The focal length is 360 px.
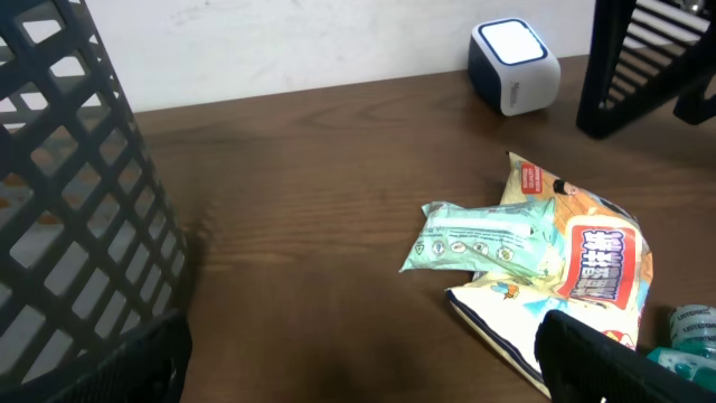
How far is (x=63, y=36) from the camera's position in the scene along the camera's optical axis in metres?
0.174

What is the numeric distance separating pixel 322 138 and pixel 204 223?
18.9cm

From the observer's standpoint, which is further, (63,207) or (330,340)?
(330,340)

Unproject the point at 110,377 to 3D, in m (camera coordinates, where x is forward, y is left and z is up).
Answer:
(0.070, 0.049, -0.034)

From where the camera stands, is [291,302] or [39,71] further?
[291,302]

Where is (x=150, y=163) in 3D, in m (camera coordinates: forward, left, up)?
(0.247, 0.144, 0.026)

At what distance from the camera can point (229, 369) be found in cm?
27.7

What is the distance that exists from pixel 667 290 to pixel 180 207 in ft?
1.567

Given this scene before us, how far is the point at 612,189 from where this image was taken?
37.7cm

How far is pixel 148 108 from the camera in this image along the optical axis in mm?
598

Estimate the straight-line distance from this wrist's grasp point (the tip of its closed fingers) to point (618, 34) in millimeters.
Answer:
158

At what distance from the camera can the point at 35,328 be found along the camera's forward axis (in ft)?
0.544

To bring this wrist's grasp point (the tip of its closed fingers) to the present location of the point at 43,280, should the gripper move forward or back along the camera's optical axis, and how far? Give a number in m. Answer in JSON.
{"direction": "forward", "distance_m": 0.067}

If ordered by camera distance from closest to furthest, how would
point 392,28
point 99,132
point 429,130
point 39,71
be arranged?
point 39,71
point 99,132
point 429,130
point 392,28

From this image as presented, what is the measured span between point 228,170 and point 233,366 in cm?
25.5

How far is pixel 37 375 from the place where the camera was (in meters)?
0.162

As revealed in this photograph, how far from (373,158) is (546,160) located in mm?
203

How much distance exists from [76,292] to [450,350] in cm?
23.9

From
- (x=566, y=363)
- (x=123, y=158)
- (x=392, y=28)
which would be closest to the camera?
(x=566, y=363)

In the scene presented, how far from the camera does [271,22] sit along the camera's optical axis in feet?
1.725

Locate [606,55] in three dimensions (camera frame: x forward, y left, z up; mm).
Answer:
(154, -105, 63)

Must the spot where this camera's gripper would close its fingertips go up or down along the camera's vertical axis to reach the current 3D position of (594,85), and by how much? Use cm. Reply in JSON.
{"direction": "up", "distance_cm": 8.6}

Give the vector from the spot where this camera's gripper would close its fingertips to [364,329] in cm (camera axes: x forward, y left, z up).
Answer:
(19.7, -0.4, -6.9)

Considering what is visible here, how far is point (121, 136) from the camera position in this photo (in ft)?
0.708

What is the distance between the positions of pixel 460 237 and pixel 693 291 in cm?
19.2

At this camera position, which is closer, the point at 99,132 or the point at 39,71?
the point at 39,71

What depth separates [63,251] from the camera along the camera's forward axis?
0.172 metres
